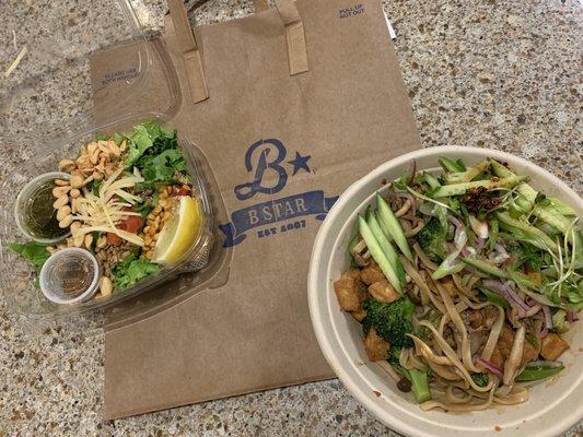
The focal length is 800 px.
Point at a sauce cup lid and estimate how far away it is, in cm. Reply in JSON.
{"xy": [70, 276], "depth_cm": 79.9}
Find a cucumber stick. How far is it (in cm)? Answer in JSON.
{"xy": [477, 185], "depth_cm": 65.1}
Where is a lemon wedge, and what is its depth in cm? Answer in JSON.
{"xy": [178, 232], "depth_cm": 76.1}
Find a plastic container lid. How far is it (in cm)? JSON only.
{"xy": [30, 204], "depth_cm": 81.9}
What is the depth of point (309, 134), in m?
0.827
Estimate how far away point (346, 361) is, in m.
0.657
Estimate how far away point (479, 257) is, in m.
0.652
